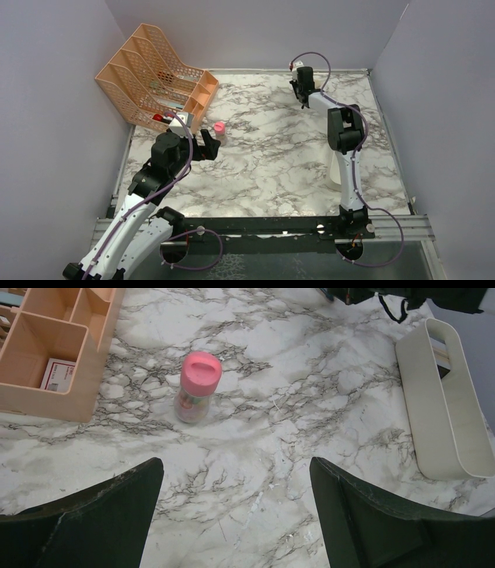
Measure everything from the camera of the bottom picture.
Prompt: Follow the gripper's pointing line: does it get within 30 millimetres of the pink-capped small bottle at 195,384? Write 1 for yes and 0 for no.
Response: 0

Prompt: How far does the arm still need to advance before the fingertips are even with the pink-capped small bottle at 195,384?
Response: About 12.4 centimetres

